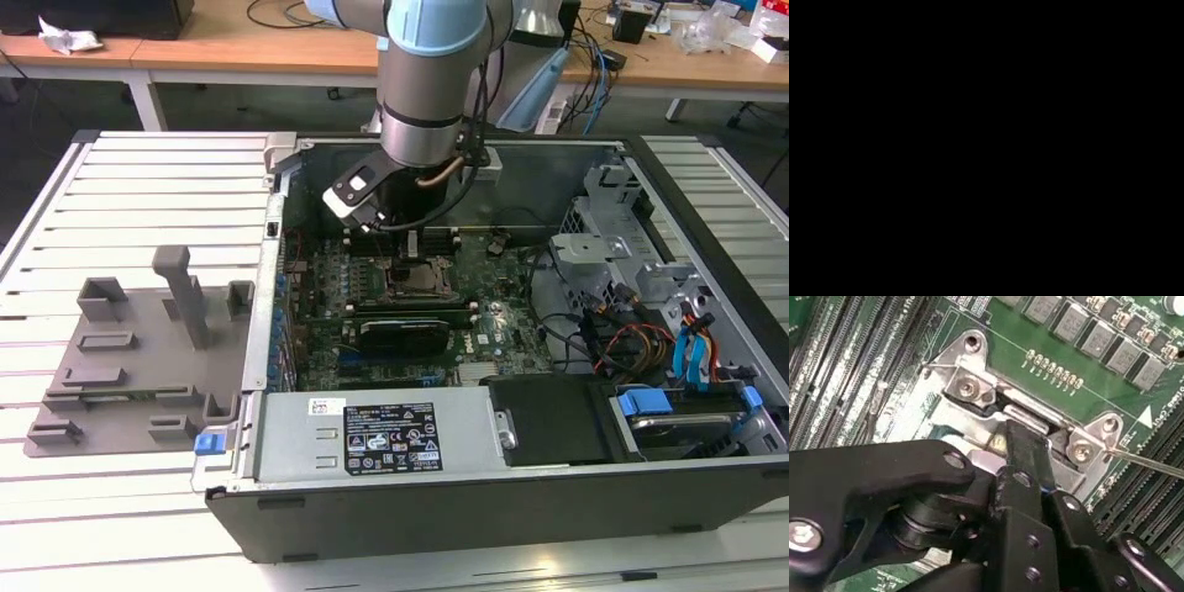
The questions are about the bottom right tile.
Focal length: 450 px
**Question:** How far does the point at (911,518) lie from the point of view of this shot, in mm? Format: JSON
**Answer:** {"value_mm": 108}

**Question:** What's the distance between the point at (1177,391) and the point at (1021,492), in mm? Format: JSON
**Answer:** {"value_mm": 78}

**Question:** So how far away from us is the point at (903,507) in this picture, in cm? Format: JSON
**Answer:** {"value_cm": 10.7}

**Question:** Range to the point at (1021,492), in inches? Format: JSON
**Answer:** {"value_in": 4.6}

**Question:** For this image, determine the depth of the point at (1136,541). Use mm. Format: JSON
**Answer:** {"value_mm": 122}

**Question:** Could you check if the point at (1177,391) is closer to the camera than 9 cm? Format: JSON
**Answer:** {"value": false}

